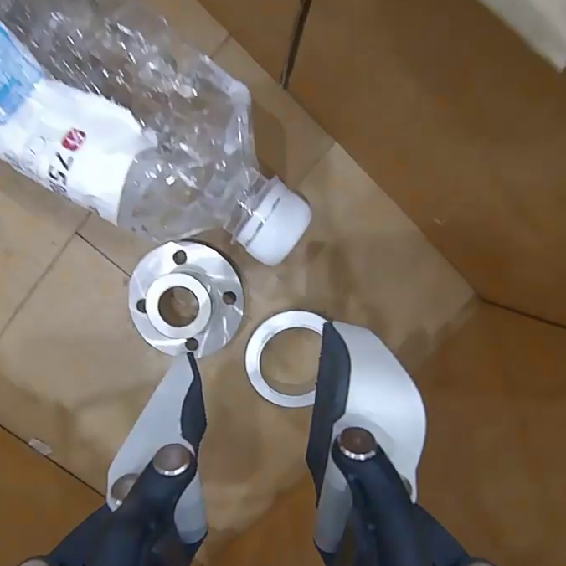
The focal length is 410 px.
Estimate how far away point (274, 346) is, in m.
0.213
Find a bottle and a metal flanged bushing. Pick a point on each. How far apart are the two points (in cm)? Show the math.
Bottle: pixel (33, 55), depth ≈ 12.7 cm
Metal flanged bushing: pixel (192, 273), depth ≈ 19.1 cm
Gap across the image ≈ 7.6 cm
Depth gap = 19.1 − 12.7 = 6.4 cm
Straight-line distance = √(gap across the image² + depth gap²) = √(7.6² + 6.4²) = 9.9 cm
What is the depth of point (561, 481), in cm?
11.6
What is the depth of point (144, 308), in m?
0.200
